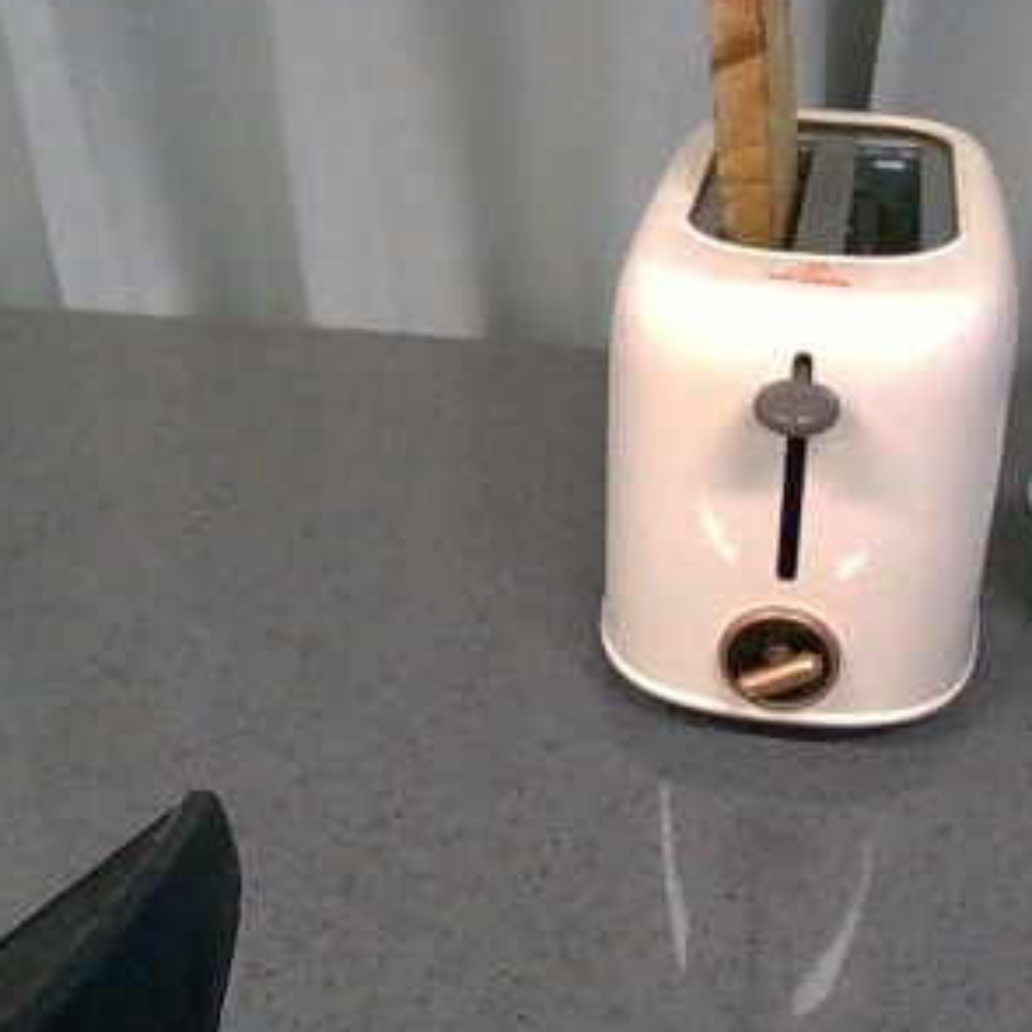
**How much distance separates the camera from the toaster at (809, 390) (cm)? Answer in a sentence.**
The camera is 38.7 cm from the toaster at (809, 390).

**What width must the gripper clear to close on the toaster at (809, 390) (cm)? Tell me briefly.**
12.0 cm wide.

